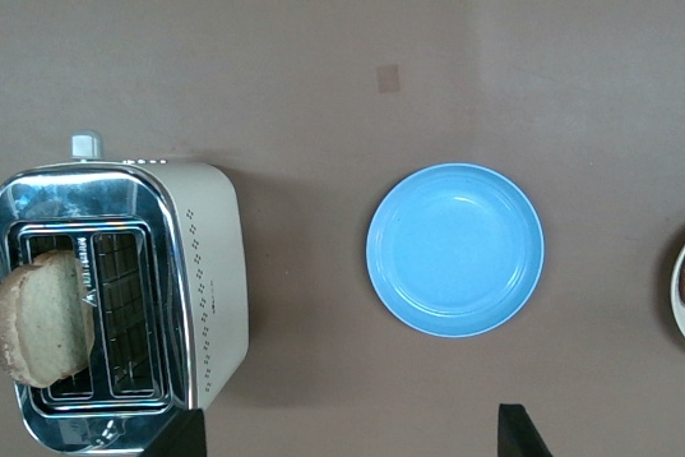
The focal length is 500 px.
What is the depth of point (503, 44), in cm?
54.3
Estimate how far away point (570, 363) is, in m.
0.595
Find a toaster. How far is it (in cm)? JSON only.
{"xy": [151, 225], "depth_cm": 39.1}
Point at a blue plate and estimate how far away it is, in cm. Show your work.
Pixel: (454, 244)
Endpoints: (366, 250), (542, 250)
Apparent size = 542 − 366 = 176 px
Physical size ≈ 19.8 cm
Depth = focal length × physical size / apparent size = 500 × 19.8 / 176 = 56.2 cm
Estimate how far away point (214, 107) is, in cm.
55.4
